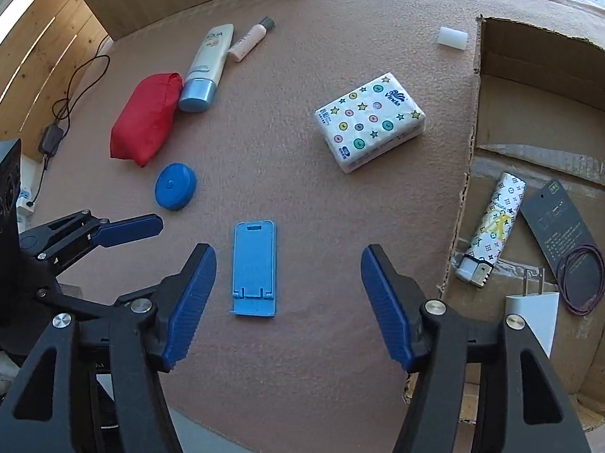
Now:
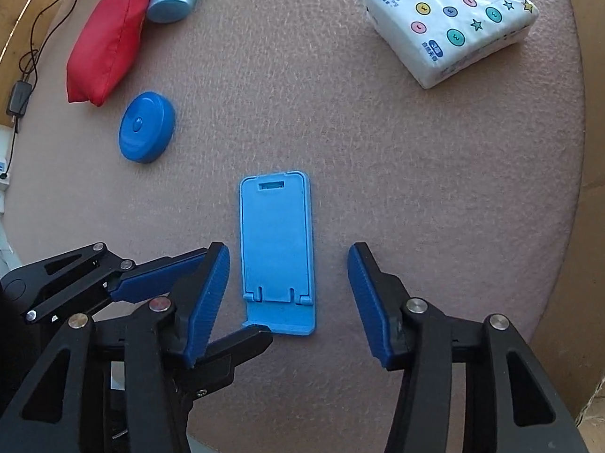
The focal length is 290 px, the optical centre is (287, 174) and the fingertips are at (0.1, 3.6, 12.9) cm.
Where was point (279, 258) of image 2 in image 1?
[255, 270]
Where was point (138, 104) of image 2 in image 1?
[170, 170]
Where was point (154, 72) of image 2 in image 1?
[182, 148]
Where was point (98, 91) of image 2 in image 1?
[143, 156]
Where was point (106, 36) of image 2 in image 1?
[149, 116]
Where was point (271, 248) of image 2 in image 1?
[250, 265]
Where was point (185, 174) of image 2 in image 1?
[200, 219]
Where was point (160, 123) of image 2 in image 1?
[186, 185]
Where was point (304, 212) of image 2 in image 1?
[271, 244]
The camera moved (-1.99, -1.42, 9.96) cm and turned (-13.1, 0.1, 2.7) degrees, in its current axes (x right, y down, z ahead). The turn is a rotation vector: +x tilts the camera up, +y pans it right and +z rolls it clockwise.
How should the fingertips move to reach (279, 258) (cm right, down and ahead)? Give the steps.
In image 1: (255, 270)
Lens distortion: too large to triangulate
Depth ≈ 13.4 cm
Right of the camera = (x − centre x) × depth / focal length = (279 − 287) × 13.4 / 290 = -0.4 cm
Down from the camera = (y − centre y) × depth / focal length = (258 − 174) × 13.4 / 290 = 3.9 cm
Offset = (right, down, depth) − fingertips = (-0.4, 3.9, 13.4) − (0.1, 3.6, 12.9) = (-0.5, 0.3, 0.5) cm
Would closing now pinch that exact spot? yes
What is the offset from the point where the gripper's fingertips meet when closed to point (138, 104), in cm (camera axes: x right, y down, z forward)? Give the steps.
In image 1: (170, 170)
Lens distortion: too large to triangulate
Depth ≈ 18.3 cm
Right of the camera ≈ -10.7 cm
Down from the camera ≈ -5.0 cm
Offset = (right, down, depth) − fingertips = (-10.7, -5.0, 18.3) − (0.1, 3.6, 12.9) = (-10.8, -8.6, 5.4) cm
Would closing now pinch that exact spot? no
